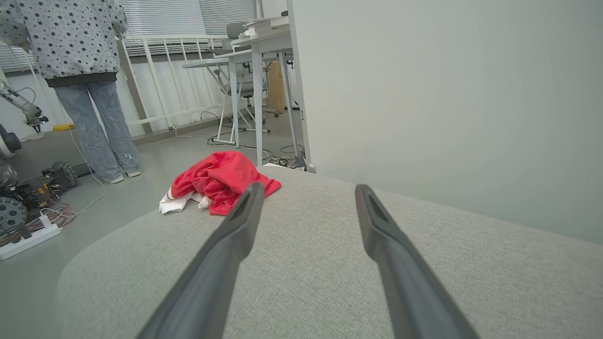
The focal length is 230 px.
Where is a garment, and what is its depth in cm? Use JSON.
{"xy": [111, 154], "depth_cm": 169.9}
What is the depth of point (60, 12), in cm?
131.4
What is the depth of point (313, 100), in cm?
81.5
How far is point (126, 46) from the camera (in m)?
2.377
